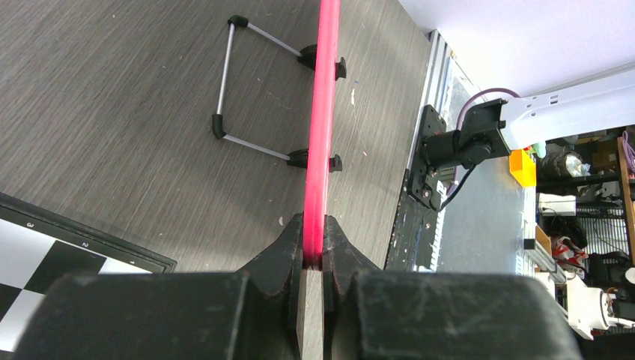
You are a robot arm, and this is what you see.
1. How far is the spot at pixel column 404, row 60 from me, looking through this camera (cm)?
Roughly 61.2 cm.
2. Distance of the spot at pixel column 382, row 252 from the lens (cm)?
About 48.4 cm.
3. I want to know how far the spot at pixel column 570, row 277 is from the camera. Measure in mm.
I'd estimate 942 mm.
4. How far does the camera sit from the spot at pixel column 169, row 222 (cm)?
About 29.9 cm from the camera.
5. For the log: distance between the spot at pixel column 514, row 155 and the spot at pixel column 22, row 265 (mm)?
That's roughly 985 mm.
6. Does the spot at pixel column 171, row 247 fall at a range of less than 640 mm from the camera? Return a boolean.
true
